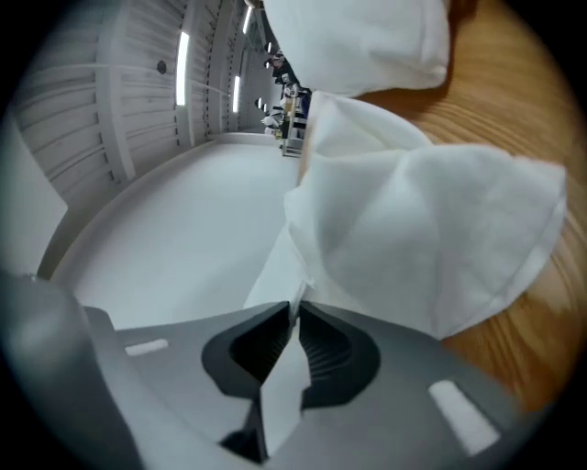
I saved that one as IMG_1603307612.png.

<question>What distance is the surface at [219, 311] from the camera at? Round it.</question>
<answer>0.6 metres.</answer>
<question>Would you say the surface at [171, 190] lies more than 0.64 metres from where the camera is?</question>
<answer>Yes.</answer>
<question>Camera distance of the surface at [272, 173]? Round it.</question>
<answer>2.0 metres.</answer>
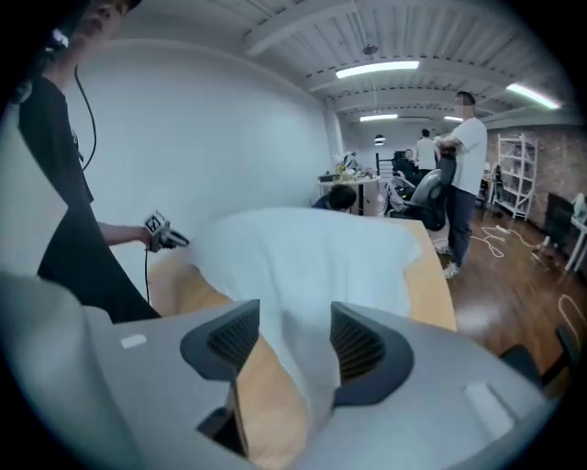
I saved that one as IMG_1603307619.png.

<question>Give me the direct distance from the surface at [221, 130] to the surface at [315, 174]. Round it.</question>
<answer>2.3 metres.</answer>
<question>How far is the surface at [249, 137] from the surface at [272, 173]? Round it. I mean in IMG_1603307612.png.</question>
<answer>2.6 metres.</answer>
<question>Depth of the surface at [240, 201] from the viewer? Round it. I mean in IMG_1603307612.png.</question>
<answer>1.3 metres.</answer>
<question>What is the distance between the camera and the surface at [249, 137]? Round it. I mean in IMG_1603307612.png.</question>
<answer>3.4 metres.</answer>
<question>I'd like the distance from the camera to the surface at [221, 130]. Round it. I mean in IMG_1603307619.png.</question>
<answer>1.2 metres.</answer>
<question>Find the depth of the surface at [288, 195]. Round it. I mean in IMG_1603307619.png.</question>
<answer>2.3 metres.</answer>
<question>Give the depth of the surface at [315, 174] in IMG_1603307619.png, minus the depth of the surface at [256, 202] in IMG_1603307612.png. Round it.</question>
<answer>1.7 metres.</answer>
